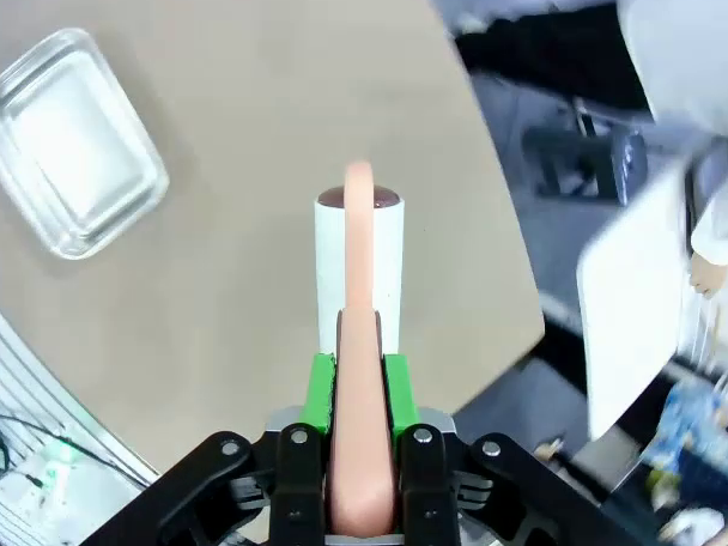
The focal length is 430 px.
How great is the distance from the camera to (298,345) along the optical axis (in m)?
0.503

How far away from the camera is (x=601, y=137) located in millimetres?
1337

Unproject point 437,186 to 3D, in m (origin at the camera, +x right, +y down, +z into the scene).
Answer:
(0.090, -0.106, 0.519)

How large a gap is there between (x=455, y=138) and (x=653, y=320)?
2.573ft

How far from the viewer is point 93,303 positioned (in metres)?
0.385

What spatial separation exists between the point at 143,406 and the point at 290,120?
0.358 meters

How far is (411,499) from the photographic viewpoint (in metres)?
0.084

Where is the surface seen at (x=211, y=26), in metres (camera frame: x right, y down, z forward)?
(-0.149, -0.240, 0.358)

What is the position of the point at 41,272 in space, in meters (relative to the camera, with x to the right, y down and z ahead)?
(-0.325, -0.001, 0.351)

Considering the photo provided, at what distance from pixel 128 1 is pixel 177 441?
49.1cm

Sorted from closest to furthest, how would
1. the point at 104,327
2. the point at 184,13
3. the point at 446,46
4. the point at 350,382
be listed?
the point at 350,382 → the point at 184,13 → the point at 104,327 → the point at 446,46

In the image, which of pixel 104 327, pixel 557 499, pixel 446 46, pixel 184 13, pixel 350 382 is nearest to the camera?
pixel 557 499

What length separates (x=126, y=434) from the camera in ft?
1.435

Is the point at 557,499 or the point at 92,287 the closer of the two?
the point at 557,499

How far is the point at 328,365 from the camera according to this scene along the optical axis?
0.466 ft

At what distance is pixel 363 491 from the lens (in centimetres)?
9.5

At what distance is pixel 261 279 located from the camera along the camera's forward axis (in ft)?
1.507

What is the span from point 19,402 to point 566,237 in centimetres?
208.9

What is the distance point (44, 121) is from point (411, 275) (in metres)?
0.452

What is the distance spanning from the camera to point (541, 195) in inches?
67.35

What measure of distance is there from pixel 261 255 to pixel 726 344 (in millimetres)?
1163

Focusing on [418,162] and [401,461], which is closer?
[401,461]
